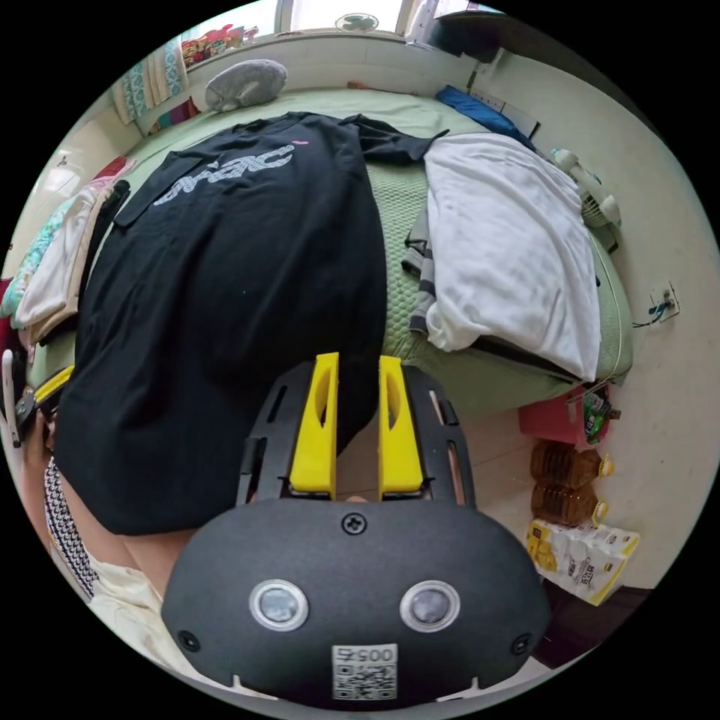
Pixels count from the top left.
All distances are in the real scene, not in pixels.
<question>How far does pixel <473, 193> sit from pixel <307, 535>? Write numbers in words.</question>
<answer>Thirty centimetres.</answer>
<question>Estimate the camera's range to pixel <344, 325>. Write numbers in words.</question>
<answer>Sixteen centimetres.</answer>
<question>What's the 3D distance pixel <364, 252> to pixel <241, 231>? Write numbers in words.</question>
<answer>Twelve centimetres.</answer>
